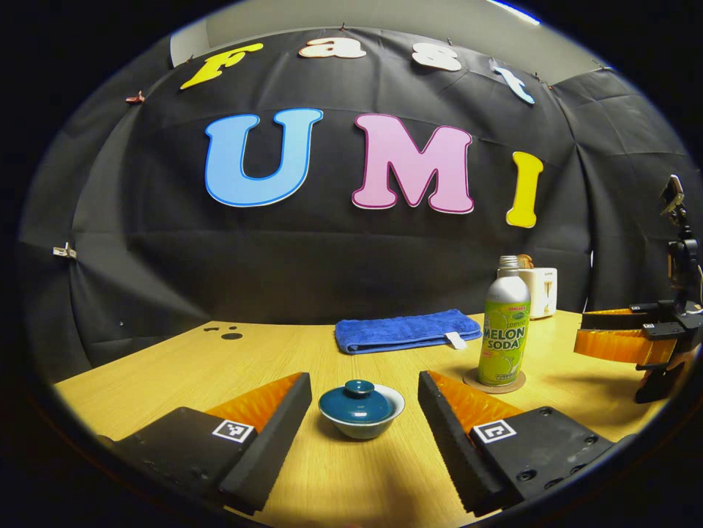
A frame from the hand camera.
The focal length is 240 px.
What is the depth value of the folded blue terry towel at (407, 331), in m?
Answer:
about 0.466m
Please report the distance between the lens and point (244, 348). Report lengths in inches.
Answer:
about 16.4in
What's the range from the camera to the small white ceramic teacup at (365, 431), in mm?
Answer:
about 153mm
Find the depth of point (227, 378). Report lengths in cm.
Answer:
about 27.3cm
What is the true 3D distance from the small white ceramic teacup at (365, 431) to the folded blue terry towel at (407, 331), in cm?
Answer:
about 33.2cm
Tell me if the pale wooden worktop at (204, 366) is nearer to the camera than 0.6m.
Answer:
yes
